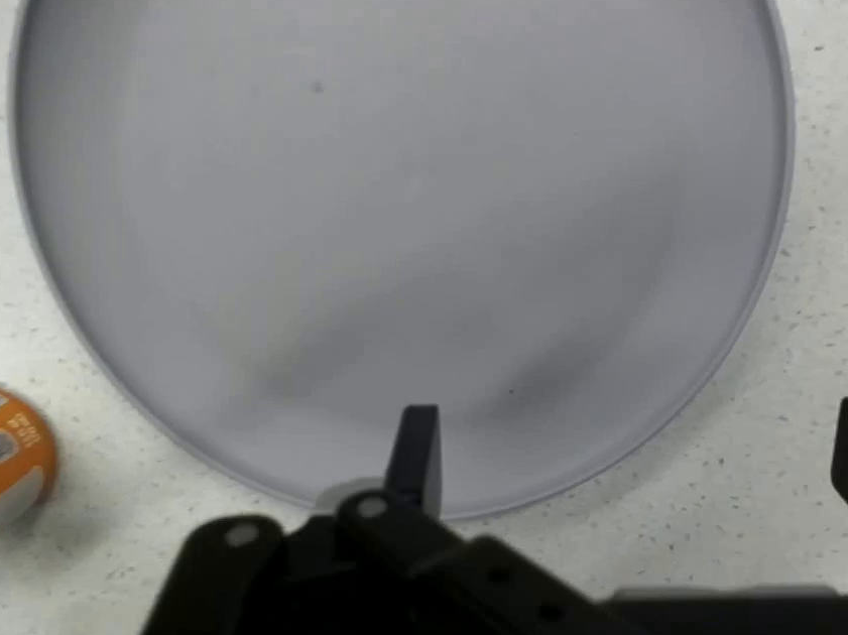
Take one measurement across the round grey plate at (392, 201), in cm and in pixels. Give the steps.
Real span ~ 25.9 cm
Opposite edges: (40, 255), (771, 255)
Apparent span = 771 - 40 = 731 px
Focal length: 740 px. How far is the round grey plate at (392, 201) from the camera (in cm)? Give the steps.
Distance = focal length * real span / apparent span = 740 * 25.9 / 731 = 26.2 cm
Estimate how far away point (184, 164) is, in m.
0.257
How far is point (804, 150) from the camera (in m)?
0.264
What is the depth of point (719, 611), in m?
0.095
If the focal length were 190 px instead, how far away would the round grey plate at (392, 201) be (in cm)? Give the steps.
Distance = focal length * real span / apparent span = 190 * 25.9 / 731 = 6.7 cm
